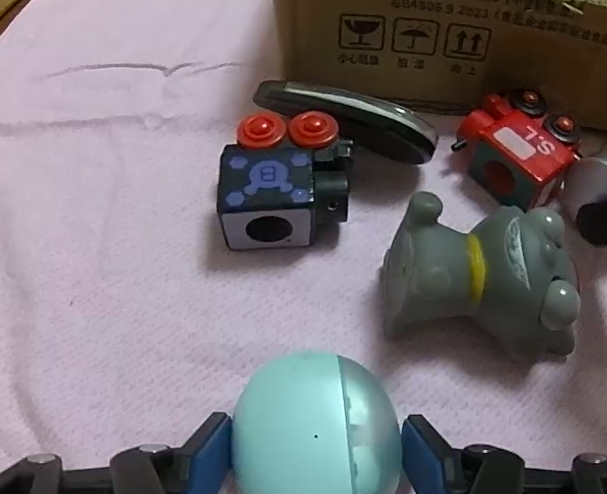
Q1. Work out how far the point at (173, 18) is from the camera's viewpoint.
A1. 0.304 m

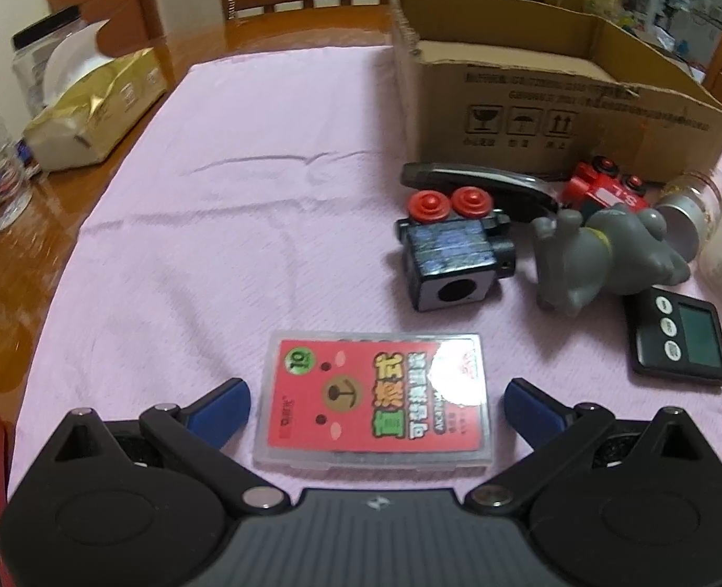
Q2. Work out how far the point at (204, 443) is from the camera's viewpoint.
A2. 0.077 m

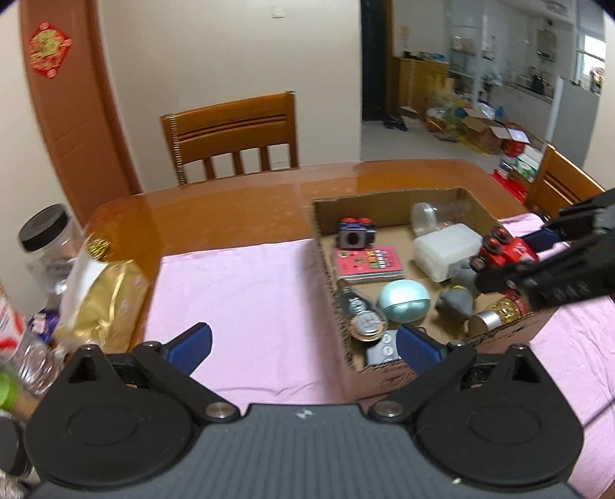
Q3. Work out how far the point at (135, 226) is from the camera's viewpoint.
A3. 0.489 m

